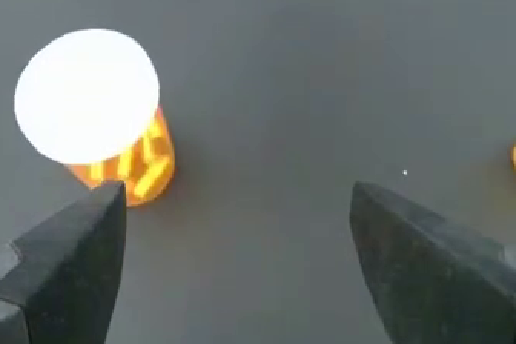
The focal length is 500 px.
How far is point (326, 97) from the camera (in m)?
0.217
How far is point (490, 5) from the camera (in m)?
0.226
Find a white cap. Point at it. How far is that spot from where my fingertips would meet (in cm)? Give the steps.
Where the fingertips would meet: pixel (237, 211), depth ≈ 11.0 cm
White cap: pixel (86, 99), depth ≈ 15.5 cm
Ahead = object depth - fingertip depth = 15.5 - 11.0 = 4.5 cm
Right of the fingertips ≈ -4.3 cm
Down from the fingertips ≈ -2.7 cm
Straight-line distance = √(ahead² + right² + down²) = √(4.5² + (-4.3)² + (-2.7)²) = 6.8 cm
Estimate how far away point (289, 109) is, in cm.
21.6
